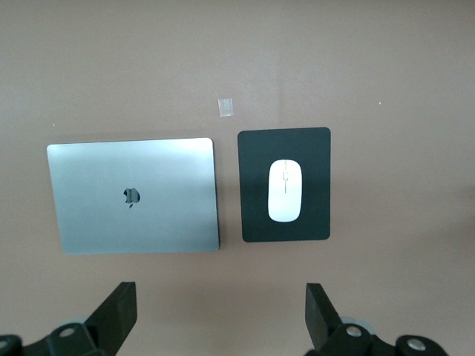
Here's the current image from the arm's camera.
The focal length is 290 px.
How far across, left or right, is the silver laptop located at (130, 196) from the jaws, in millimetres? left: 191mm
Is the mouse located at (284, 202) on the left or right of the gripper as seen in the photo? right
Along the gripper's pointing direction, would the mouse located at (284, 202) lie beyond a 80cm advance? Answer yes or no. no
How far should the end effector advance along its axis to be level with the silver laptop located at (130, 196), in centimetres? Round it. 37cm
